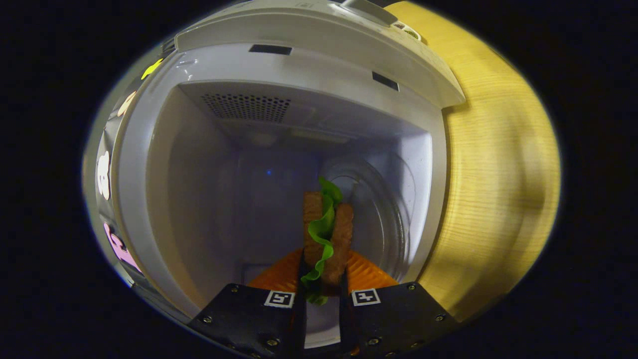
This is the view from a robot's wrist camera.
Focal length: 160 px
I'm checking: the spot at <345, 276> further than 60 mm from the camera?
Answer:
yes
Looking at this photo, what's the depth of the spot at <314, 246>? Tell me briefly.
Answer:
Close to 103 mm.
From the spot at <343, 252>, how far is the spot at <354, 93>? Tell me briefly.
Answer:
113 mm
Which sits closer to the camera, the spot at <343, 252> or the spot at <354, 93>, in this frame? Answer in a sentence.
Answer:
The spot at <354, 93> is closer.
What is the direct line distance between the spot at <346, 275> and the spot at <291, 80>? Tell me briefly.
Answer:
Just about 129 mm.
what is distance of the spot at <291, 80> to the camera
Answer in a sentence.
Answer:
The camera is 64 mm from the spot at <291, 80>.
